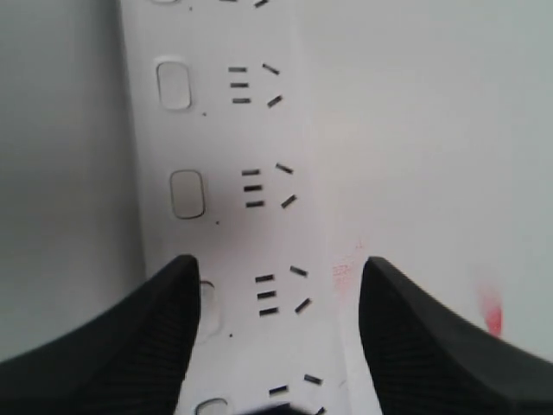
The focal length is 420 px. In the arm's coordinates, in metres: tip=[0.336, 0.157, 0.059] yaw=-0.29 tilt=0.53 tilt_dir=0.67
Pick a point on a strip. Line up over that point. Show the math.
Strip: pixel (308, 302)
Where the gripper would land: (242, 287)
Error right in the image ≈ 0.027 m
Error up in the image ≈ -0.007 m
Image right, in the arm's axes = (cos(yaw), sin(yaw)) = (cos(-0.29), sin(-0.29)) = (0.958, -0.286)
Image up, in the arm's axes = (-sin(yaw), cos(yaw)) = (0.286, 0.958)
Move = error right × image right + error up × image up = 0.027 × (0.958, -0.286) + (-0.007) × (0.286, 0.958) = (0.024, -0.014) m
Target = tip + move = (0.336, 0.157) + (0.024, -0.014) = (0.360, 0.143) m
Length of the move = √(0.024² + (-0.014)²) = 0.028 m
Already lined up (within 0.02 m)? 0.028 ≥ 0.02, so no
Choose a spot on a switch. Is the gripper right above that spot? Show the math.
Switch: pixel (187, 185)
Where the gripper would land: (242, 287)
Error right in the image ≈ -0.022 m
Error up in the image ≈ 0.037 m
Image right, in the arm's axes = (cos(yaw), sin(yaw)) = (cos(-0.29), sin(-0.29)) = (0.958, -0.286)
Image up, in the arm's axes = (-sin(yaw), cos(yaw)) = (0.286, 0.958)
Move = error right × image right + error up × image up = -0.022 × (0.958, -0.286) + 0.037 × (0.286, 0.958) = (-0.010, 0.042) m
Target = tip + move = (0.336, 0.157) + (-0.010, 0.042) = (0.326, 0.199) m
Length of the move = √((-0.010)² + 0.042²) = 0.043 m
Lined up (within 0.02 m)? 0.043 ≥ 0.02, so no
